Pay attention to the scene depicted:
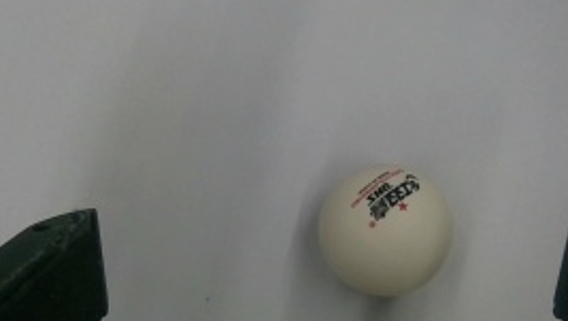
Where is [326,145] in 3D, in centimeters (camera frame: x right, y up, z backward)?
(1.6, 0.5, -17.5)

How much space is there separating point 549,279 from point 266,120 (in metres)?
0.115

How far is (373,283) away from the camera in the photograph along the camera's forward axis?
5.17 inches

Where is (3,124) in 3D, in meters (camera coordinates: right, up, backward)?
(-0.121, 0.015, -0.201)

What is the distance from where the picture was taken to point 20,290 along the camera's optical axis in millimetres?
63

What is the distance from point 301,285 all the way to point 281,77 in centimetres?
8.0

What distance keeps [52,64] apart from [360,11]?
132mm

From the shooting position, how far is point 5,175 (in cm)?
19.5

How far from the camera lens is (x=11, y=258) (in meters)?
0.068

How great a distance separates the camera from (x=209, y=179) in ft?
0.589

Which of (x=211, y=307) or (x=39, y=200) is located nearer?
(x=211, y=307)

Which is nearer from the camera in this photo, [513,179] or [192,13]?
[513,179]

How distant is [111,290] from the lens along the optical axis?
176 mm

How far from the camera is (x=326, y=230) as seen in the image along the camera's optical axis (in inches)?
5.37

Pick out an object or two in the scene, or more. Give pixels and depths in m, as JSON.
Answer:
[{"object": "ball", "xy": [386, 230], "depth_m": 0.125}]

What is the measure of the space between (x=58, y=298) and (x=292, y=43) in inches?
5.46

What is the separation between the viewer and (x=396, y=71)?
0.578 ft
